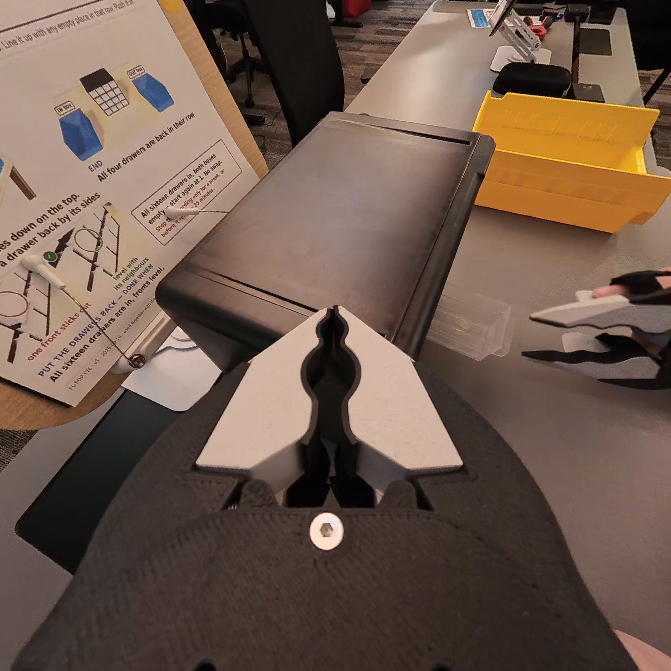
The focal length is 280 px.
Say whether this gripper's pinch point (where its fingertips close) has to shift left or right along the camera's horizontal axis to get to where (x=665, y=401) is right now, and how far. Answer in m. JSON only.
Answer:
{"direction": "right", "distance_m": 0.392}

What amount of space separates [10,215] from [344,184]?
0.714ft

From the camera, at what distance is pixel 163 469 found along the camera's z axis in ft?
0.21

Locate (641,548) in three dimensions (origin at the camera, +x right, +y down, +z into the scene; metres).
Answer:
(0.289, 0.201, 0.266)

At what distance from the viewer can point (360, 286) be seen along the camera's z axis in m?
0.17

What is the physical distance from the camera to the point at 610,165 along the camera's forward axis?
54.3cm

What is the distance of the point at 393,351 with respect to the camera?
101 millimetres

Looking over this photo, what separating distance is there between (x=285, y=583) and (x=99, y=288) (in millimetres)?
255

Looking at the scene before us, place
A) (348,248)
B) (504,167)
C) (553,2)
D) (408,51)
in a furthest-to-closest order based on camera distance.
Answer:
(553,2) → (408,51) → (504,167) → (348,248)

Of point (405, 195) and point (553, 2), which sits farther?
point (553, 2)

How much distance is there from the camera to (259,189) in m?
0.22

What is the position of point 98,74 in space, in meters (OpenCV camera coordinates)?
(-0.169, -0.186, 0.201)

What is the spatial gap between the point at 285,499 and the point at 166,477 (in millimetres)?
267

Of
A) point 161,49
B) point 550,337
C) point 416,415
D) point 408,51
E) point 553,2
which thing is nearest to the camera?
point 416,415

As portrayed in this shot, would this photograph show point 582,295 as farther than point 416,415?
Yes

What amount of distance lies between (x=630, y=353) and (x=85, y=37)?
1.609 feet

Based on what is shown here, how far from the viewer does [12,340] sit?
7.16 inches

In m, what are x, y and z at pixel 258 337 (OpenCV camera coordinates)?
(-0.043, 0.001, 0.156)

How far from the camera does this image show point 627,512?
0.28 metres

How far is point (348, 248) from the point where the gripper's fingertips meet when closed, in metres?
0.05

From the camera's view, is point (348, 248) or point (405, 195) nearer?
point (348, 248)

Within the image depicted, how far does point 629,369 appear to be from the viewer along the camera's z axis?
0.25 metres

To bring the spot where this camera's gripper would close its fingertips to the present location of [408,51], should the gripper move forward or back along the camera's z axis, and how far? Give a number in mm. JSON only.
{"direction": "forward", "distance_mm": 860}

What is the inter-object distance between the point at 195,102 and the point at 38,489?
0.44 meters

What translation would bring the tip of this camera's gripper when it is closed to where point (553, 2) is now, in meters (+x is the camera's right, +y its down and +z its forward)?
(0.905, -1.368, 1.018)

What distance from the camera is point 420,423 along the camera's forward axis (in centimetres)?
7.4

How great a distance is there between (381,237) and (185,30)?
0.27 metres
